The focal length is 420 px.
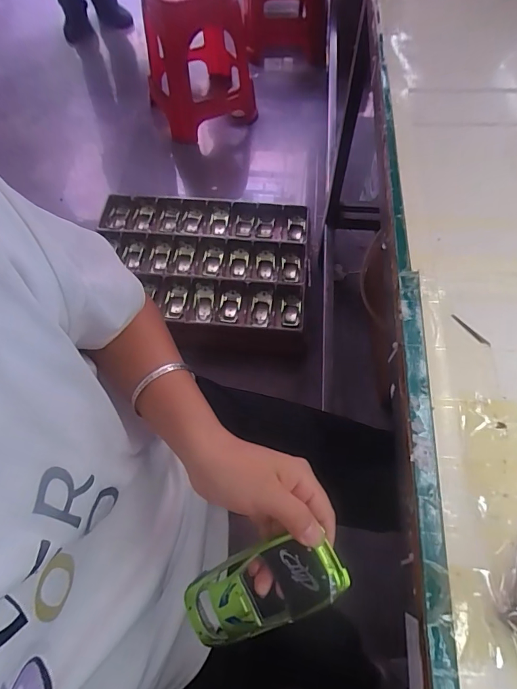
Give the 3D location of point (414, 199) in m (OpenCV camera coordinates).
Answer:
(0.165, -0.153, 0.440)

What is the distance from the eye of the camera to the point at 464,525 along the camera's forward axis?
0.982 feet

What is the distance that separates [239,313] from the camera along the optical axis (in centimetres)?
114.6

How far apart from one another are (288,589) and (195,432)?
0.12 meters

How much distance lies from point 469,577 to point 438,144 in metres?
0.44

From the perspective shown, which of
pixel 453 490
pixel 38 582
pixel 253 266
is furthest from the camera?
pixel 253 266

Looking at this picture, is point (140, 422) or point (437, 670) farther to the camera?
point (140, 422)

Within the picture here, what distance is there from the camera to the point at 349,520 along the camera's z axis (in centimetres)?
50.9

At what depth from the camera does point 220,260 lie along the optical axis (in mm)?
1244

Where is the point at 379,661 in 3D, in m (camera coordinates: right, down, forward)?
(0.246, 0.645, 0.846)

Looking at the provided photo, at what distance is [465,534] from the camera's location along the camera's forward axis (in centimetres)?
29.6

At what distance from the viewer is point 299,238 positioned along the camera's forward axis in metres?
1.26

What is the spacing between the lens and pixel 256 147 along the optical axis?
2060mm

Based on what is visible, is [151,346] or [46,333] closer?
[46,333]

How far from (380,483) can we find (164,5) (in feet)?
5.66

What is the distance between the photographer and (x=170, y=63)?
1.57 m

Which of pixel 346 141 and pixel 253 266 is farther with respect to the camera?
pixel 253 266

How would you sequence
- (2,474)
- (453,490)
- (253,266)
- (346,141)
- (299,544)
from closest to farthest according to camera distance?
(2,474) → (299,544) → (453,490) → (346,141) → (253,266)

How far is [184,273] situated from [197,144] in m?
0.72

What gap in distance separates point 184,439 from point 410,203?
0.33 m

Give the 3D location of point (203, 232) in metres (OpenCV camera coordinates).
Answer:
(-0.171, -0.344, 1.280)

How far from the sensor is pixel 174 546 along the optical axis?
1.267ft

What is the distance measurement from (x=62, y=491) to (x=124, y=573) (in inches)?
5.15
